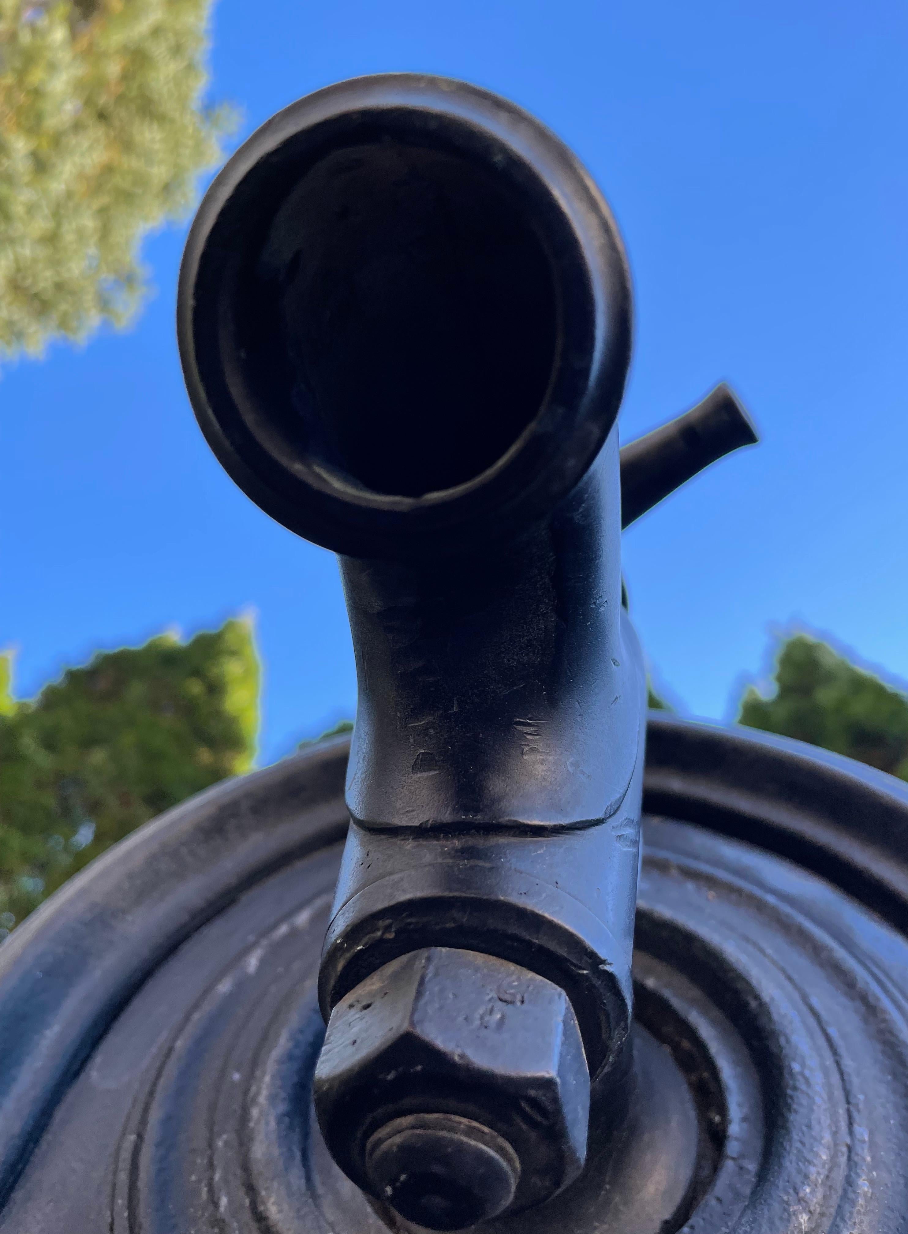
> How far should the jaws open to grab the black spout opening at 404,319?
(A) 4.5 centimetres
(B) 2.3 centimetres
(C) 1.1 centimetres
A
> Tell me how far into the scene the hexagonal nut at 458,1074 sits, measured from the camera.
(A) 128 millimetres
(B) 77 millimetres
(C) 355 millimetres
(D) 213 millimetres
A
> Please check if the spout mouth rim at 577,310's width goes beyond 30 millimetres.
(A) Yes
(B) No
A
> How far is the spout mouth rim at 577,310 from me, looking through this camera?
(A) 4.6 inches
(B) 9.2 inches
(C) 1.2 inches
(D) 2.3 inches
A
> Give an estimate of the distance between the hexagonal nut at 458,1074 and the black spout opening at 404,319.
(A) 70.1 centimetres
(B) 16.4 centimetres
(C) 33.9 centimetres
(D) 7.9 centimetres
D
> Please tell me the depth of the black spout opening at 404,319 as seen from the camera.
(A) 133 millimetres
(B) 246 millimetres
A
